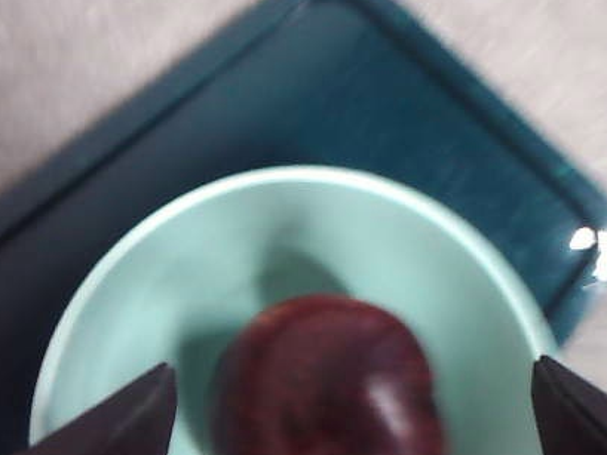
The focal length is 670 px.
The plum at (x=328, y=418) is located 4 cm from the end effector's fingertips.
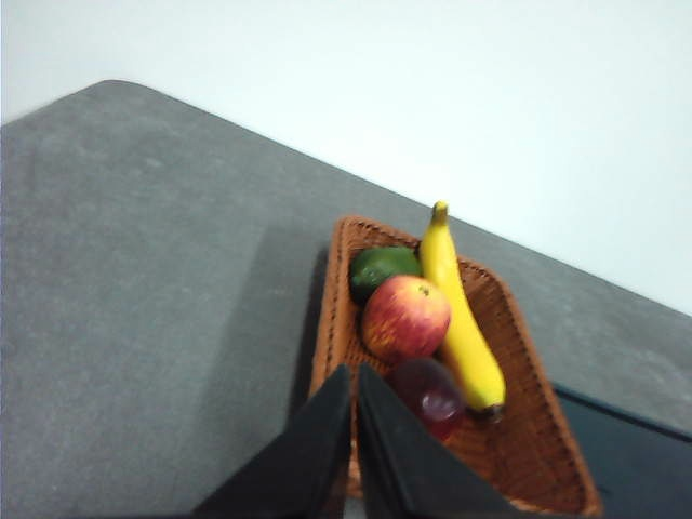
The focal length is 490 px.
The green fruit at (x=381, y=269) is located 32 cm from the end effector's fingertips.
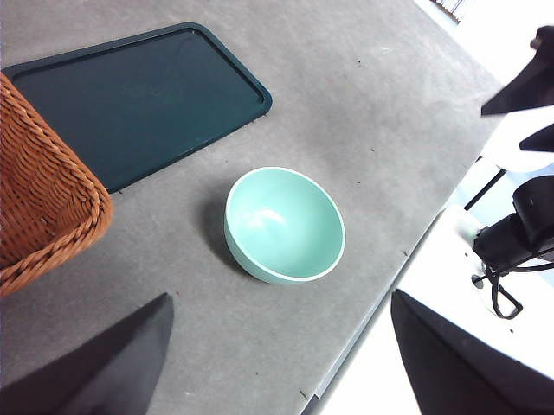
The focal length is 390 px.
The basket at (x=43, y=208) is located 28 cm from the end effector's fingertips.
